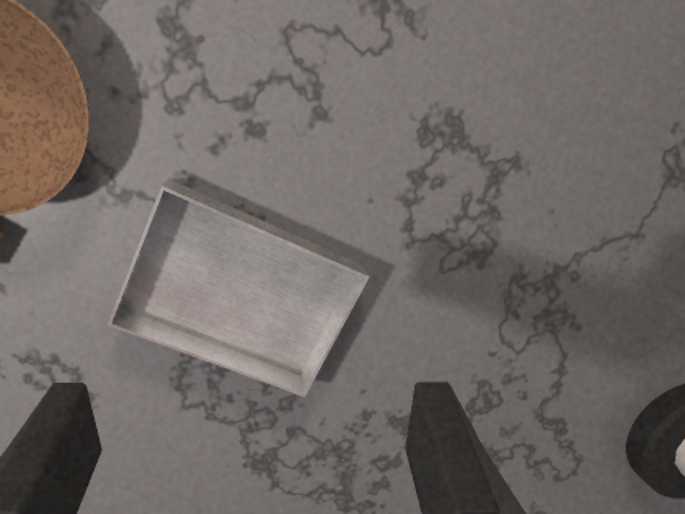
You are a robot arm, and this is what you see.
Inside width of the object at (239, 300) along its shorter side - 0.081m
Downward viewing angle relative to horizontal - 70°
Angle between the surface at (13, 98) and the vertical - 90°
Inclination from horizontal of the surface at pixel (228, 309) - 0°
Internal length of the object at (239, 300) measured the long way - 0.120m
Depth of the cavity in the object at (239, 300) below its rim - 0.023m
